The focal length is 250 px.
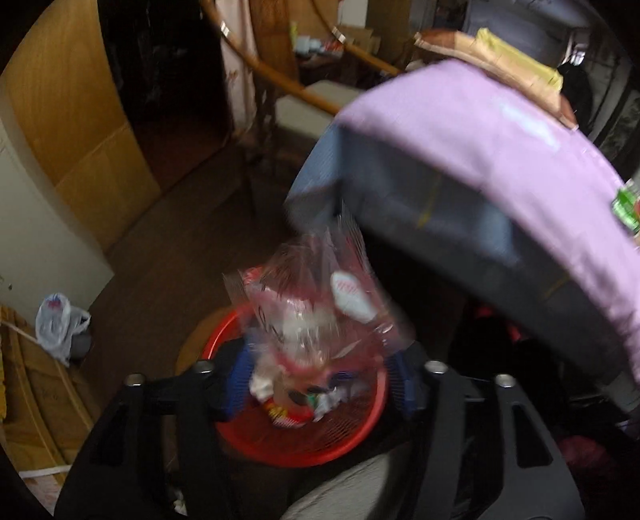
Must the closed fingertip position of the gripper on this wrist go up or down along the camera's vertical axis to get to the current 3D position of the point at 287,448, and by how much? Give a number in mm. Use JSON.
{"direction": "down", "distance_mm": 193}

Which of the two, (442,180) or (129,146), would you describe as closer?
(442,180)

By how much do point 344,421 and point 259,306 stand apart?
0.845 ft

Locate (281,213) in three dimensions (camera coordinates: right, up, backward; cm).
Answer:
(-18.5, 20.4, -111.1)

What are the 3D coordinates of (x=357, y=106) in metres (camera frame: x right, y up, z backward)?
(0.029, 0.123, -0.172)

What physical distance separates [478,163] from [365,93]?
4.58 inches

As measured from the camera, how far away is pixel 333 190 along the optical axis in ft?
0.709

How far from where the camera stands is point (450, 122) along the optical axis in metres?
0.169

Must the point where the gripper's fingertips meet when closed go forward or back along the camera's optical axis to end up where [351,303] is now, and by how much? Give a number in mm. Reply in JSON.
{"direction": "back", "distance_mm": 37}

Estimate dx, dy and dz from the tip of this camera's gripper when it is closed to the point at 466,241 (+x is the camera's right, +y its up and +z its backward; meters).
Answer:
(0.106, 0.047, -0.027)

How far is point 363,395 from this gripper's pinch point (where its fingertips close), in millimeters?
197

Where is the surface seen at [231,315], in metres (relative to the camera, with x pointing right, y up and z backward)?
(-0.104, -0.067, -0.265)

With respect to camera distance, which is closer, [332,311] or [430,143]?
[332,311]

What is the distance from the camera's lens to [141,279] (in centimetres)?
88.5

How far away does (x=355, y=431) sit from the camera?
218mm

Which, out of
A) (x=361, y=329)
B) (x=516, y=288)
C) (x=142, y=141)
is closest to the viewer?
(x=361, y=329)

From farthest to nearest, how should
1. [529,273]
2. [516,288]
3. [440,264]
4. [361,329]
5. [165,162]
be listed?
[165,162]
[440,264]
[516,288]
[529,273]
[361,329]

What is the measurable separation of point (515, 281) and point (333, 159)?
0.643 feet

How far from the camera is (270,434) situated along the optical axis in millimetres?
256

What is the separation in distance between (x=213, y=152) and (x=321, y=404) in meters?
1.680

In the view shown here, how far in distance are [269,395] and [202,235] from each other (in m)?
0.929

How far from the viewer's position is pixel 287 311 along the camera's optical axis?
0.099 metres

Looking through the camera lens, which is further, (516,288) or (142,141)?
(142,141)

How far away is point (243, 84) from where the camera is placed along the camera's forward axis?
51.62 inches

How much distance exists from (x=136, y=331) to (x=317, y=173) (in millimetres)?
999

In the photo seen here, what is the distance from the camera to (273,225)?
1.068 m

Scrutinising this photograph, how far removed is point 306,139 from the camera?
62.6 centimetres
